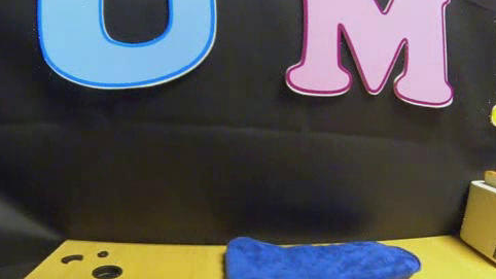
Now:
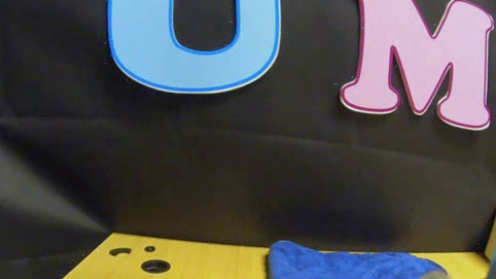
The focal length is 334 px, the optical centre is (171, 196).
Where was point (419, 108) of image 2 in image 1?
[373, 88]
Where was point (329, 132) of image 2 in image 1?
[278, 119]
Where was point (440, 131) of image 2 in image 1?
[399, 110]
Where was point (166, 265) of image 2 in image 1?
[118, 270]
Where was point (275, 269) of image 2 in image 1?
[232, 268]
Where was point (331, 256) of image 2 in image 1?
[293, 250]
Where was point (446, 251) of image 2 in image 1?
[417, 237]
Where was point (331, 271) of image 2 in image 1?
[293, 266]
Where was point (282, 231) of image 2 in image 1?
[238, 227]
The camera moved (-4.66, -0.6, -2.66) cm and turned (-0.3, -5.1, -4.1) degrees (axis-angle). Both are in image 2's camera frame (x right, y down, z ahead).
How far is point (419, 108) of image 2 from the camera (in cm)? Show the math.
Match in image 1: (373, 88)
Lens distortion: too large to triangulate
Depth by eye ≈ 48.2 cm
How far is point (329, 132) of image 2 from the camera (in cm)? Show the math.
Match in image 1: (278, 119)
Lens distortion: too large to triangulate
Depth by eye ≈ 54.7 cm
